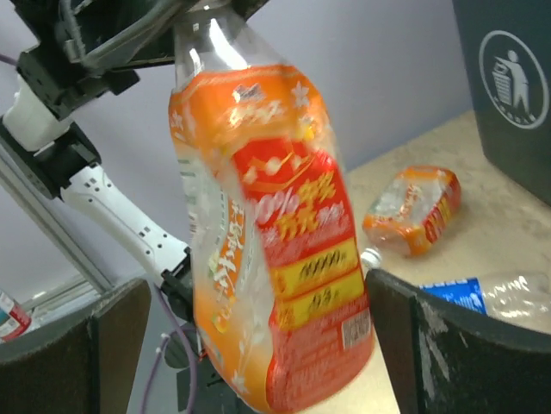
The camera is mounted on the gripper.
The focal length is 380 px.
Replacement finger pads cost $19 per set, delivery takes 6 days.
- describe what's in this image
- A plastic bottle with an orange and red label hangs in front of the camera near a robot arm, with more bottles and a dark bin on a beige surface behind it.
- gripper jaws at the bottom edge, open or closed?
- Open.
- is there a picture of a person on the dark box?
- Yes, a white figure.
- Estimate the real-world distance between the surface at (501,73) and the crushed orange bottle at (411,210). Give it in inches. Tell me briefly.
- About 8.3 inches apart.
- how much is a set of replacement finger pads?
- A set costs $19.
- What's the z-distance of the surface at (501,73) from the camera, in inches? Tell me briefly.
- Depth: 19.7 inches.
